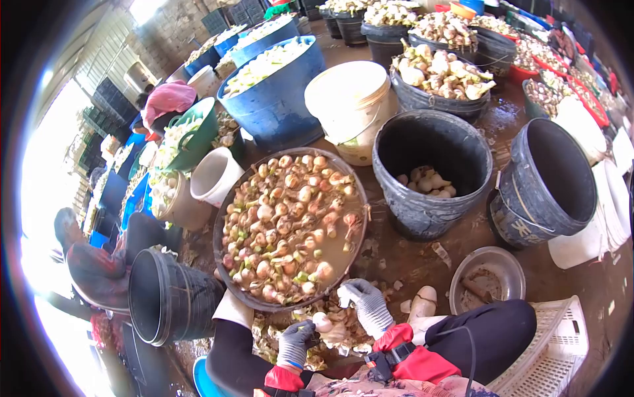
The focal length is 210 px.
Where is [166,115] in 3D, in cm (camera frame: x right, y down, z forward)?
(-165.2, -86.0, 133.5)

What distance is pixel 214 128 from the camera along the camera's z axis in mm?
976

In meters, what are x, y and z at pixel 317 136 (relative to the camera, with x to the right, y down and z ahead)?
(-0.093, -0.345, 1.008)

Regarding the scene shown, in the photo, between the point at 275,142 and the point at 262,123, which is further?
the point at 275,142

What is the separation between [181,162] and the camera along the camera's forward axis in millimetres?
849

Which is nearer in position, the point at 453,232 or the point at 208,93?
the point at 453,232

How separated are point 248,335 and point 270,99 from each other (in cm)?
89.1

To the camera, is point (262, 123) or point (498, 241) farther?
point (262, 123)

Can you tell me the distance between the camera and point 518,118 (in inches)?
32.58

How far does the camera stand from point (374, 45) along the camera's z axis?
1013mm

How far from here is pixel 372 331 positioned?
1.181 ft

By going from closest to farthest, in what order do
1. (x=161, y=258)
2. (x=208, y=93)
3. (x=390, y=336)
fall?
(x=390, y=336) → (x=161, y=258) → (x=208, y=93)

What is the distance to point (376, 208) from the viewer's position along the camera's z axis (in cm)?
87.6

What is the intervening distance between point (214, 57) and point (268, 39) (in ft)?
6.552

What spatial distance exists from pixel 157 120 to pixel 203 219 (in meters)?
1.459

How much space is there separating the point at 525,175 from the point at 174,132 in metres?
1.645

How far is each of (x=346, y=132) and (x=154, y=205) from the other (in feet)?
3.376

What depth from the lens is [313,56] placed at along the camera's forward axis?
2.349ft

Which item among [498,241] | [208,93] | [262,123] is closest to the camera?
[498,241]

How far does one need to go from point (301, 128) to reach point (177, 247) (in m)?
1.090

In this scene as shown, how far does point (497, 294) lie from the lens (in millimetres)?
551

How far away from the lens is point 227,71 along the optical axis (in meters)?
1.614

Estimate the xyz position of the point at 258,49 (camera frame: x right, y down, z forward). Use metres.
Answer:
(-0.539, -1.075, 1.044)
